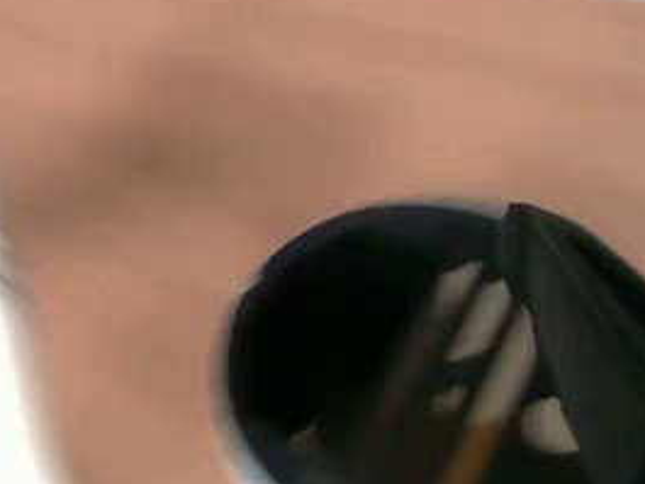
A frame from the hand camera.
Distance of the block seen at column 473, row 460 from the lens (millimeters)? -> Approximately 271 mm
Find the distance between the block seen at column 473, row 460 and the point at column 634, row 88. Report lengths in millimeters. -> Approximately 447 mm
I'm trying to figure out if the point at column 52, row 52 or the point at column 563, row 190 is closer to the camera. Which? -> The point at column 563, row 190
